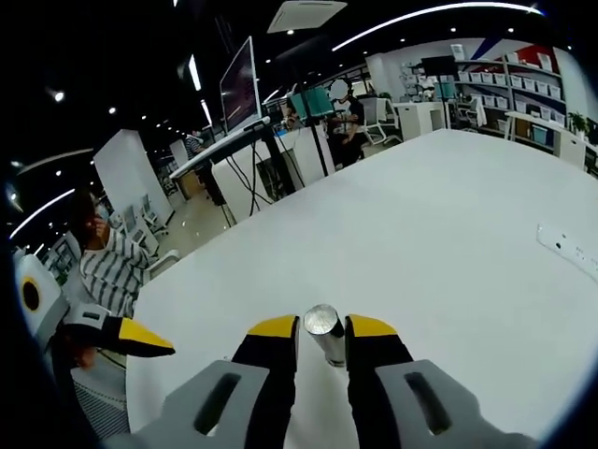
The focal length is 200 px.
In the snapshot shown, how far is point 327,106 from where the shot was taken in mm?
1376

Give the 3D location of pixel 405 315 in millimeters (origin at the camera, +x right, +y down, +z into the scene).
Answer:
(79, 74, 143)

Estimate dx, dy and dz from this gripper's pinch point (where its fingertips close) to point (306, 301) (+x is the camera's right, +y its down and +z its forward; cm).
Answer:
(-0.9, 1.1, 6.4)

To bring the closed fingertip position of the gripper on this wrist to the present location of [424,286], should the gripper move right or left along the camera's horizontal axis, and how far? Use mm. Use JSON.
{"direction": "right", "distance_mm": 102}

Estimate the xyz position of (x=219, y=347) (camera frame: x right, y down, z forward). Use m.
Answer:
(-0.096, 0.124, 0.163)

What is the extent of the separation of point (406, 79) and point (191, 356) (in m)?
6.089

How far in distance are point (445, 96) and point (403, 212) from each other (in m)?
3.609

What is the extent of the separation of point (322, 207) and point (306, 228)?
6.1 cm

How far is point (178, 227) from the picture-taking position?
2897 millimetres

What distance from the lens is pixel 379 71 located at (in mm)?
4091

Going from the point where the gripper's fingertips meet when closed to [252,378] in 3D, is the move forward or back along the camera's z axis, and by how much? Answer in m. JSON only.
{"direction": "back", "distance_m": 0.074}

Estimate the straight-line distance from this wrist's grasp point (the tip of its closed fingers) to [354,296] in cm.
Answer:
6.4

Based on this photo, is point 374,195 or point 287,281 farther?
point 374,195

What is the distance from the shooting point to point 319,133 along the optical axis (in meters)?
1.807

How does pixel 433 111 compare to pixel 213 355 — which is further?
pixel 433 111

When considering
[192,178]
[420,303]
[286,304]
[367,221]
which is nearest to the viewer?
[420,303]

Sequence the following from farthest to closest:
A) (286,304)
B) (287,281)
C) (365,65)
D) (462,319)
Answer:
(365,65)
(287,281)
(286,304)
(462,319)

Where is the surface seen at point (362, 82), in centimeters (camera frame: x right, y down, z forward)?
(148.7, -429.3, 452.8)

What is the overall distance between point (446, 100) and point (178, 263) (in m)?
3.925

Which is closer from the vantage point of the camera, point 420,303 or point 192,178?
point 420,303

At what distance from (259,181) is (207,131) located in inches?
141.71

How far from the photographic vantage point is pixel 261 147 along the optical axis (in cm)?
168.7

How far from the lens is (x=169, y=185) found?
12.627 ft

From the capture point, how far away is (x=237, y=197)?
5.800 ft

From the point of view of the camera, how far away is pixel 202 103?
3757mm

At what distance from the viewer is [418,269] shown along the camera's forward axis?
176 millimetres

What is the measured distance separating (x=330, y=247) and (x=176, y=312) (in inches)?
9.63
